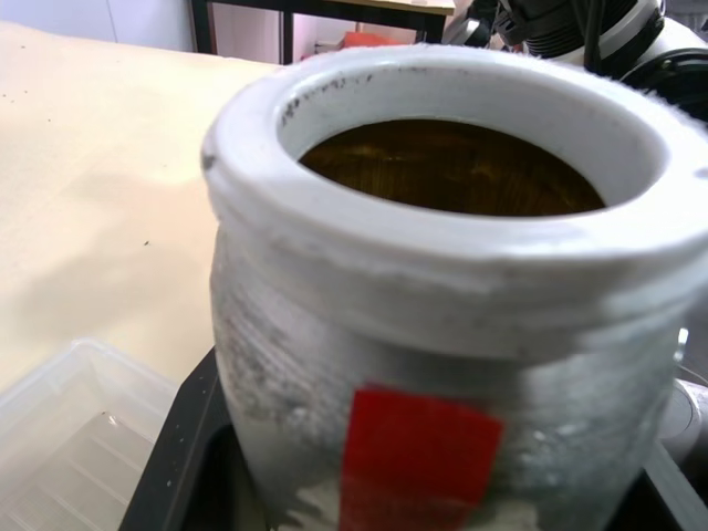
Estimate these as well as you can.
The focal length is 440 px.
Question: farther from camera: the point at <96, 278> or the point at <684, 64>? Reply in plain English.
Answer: The point at <96, 278> is the more distant one.

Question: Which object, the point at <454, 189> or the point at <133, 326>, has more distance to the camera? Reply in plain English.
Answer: The point at <133, 326> sits farther back.

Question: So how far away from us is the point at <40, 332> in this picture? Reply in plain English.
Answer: The point at <40, 332> sits about 10.5 in away.

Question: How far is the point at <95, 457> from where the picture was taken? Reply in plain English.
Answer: 8.2 in.

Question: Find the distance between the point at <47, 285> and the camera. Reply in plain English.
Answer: Maybe 11.8 in.

